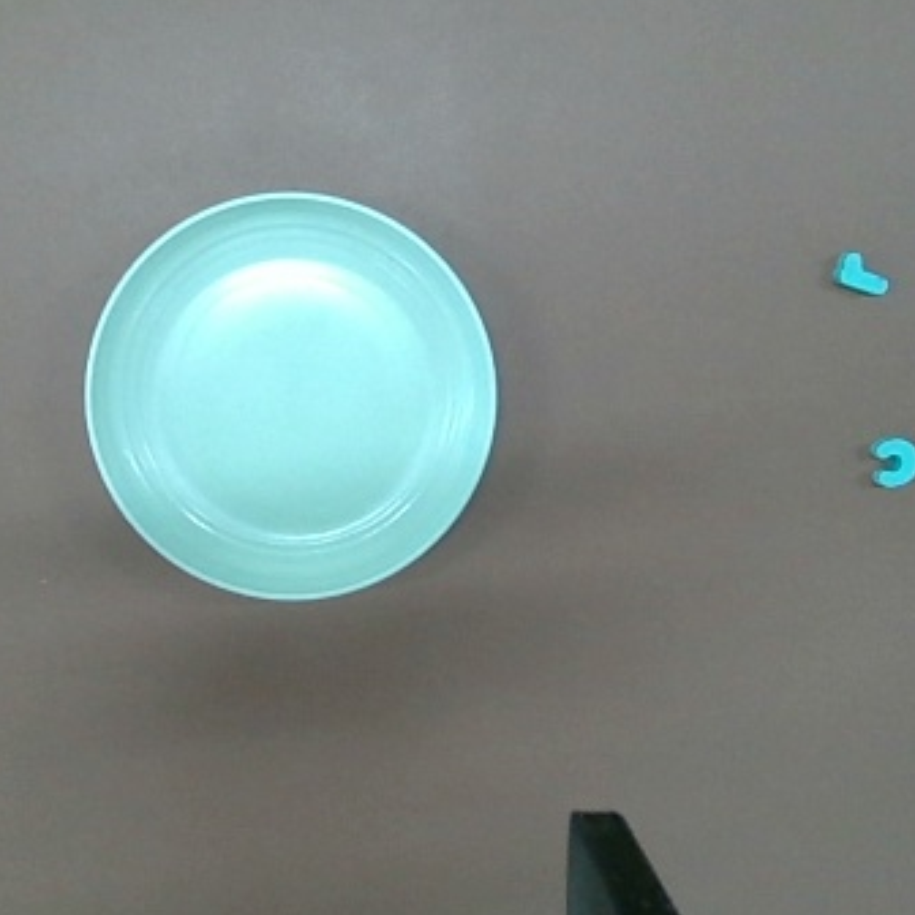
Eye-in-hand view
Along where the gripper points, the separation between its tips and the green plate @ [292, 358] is 36.5 centimeters.
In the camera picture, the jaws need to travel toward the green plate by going up.
